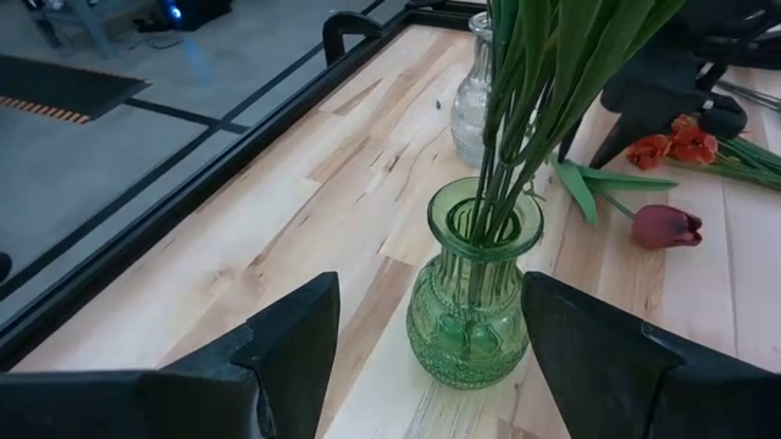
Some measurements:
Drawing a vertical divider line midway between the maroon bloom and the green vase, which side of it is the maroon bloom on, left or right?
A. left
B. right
B

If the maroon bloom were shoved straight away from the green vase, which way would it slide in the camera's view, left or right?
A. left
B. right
B

